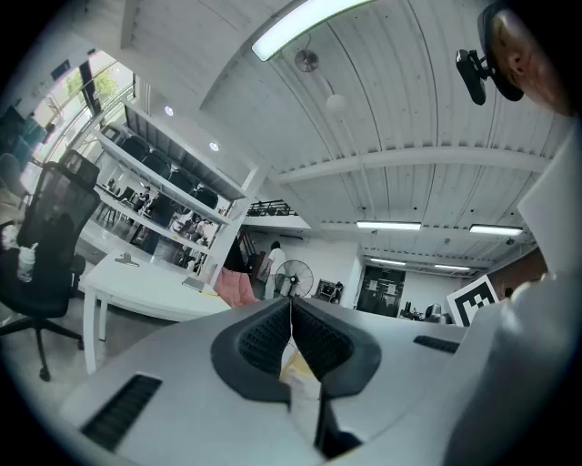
Looking through the camera, the spot at pixel <357, 257> is about 5.17 m away.
Looking through the camera, the spot at pixel <284, 154> is about 2.40 m away.
Looking through the camera, the spot at pixel <342, 209> is about 3.47 m away.
Looking through the camera, the spot at pixel <397, 120> is about 1.18 m away.
